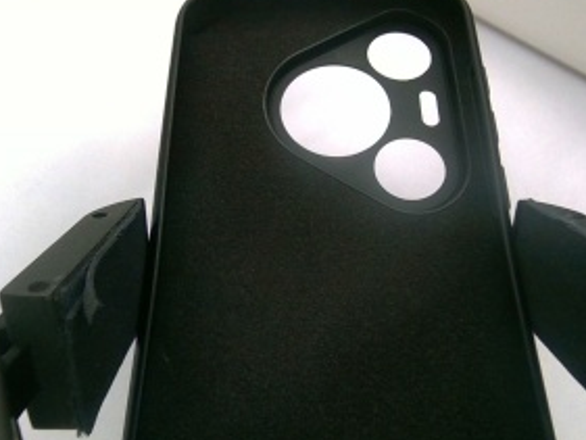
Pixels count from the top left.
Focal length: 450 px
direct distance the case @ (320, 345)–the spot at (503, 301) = 0.036 metres
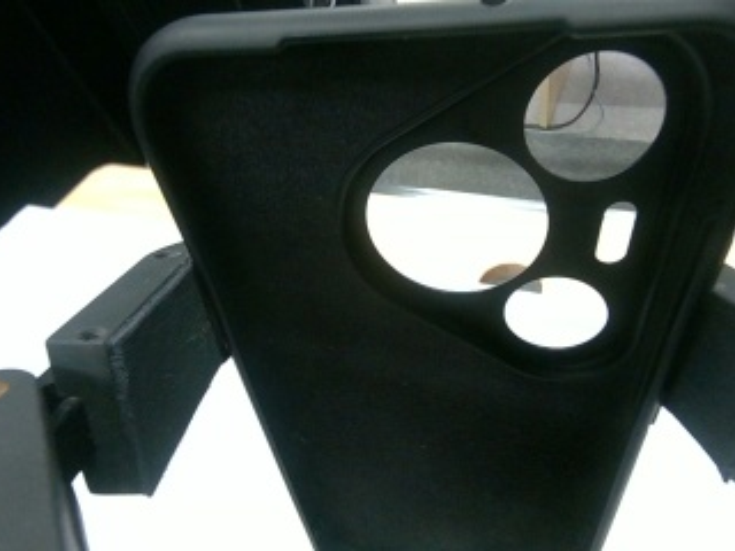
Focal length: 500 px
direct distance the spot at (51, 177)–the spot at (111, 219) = 0.968 metres
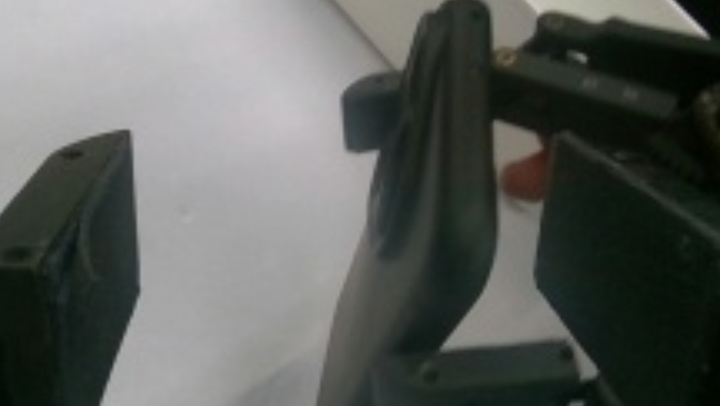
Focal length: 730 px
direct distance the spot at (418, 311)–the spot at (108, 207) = 0.085 metres
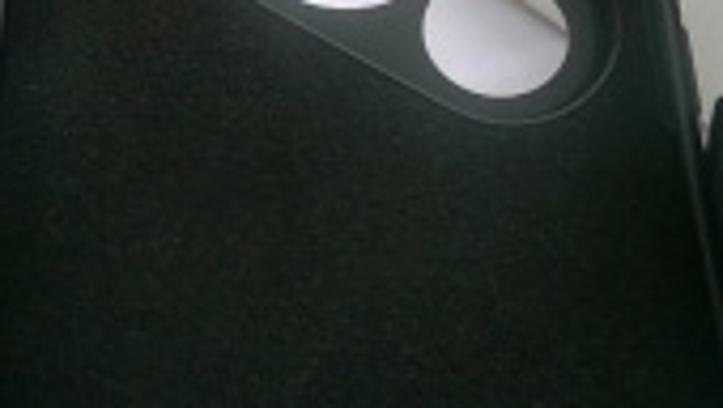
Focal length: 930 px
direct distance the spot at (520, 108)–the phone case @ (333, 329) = 0.031 metres
